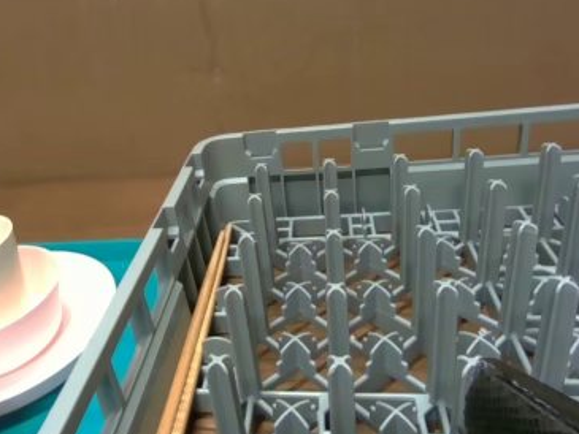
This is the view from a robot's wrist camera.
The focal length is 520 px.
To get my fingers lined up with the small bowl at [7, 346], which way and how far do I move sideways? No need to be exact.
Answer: About 14 cm left, I think.
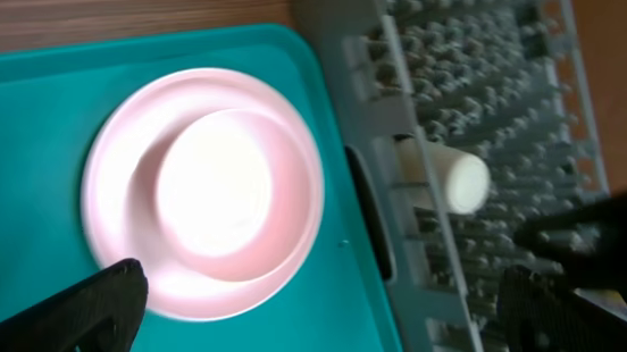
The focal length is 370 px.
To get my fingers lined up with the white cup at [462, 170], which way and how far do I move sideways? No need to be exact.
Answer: About 13 cm right, I think.
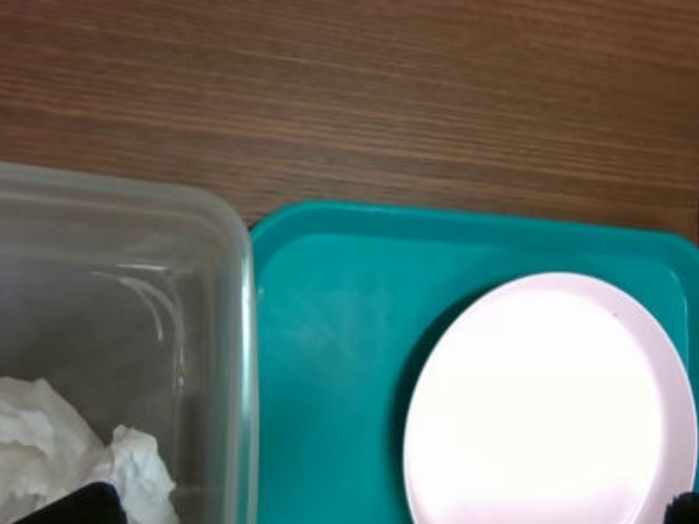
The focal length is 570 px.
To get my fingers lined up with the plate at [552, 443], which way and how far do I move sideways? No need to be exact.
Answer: About 9 cm right, I think.
